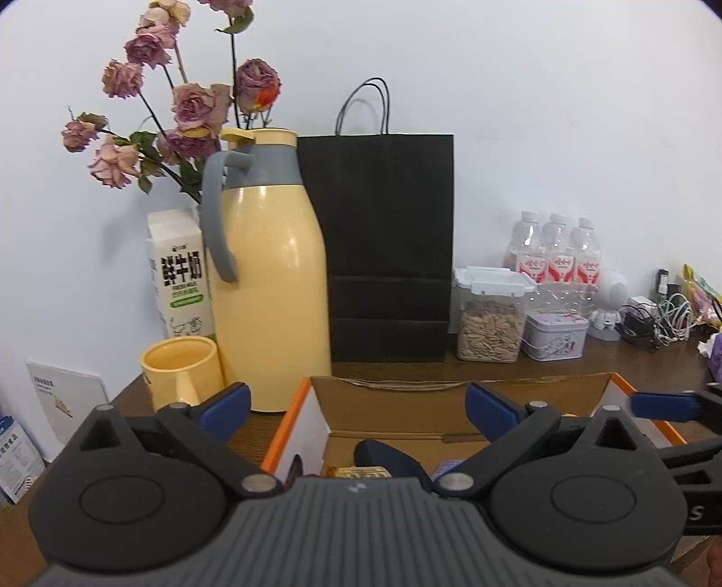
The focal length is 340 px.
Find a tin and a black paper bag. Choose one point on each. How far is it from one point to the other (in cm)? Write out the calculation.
Tin: pixel (557, 337), depth ~ 46.1 cm
Black paper bag: pixel (384, 244), depth ~ 46.0 cm
Gap in the image plane ~ 30.7 cm
Depth gap = 46.1 - 46.0 = 0.1 cm
Total distance = sqrt(gap in the image plane**2 + depth gap**2) = sqrt(30.7**2 + 0.1**2) = 30.7 cm
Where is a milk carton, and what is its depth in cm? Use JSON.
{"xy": [180, 271], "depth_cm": 41.4}
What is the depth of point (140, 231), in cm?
57.2
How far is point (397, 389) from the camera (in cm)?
30.6
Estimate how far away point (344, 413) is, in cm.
32.0
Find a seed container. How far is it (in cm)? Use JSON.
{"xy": [490, 316], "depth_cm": 45.8}
